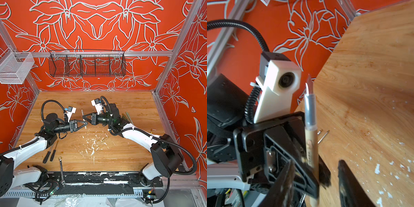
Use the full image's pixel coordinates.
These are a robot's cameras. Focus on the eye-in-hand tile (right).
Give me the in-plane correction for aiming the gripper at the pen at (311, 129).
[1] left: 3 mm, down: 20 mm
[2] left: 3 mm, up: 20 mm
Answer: 2
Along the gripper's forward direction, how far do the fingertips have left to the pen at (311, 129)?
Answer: 19 mm
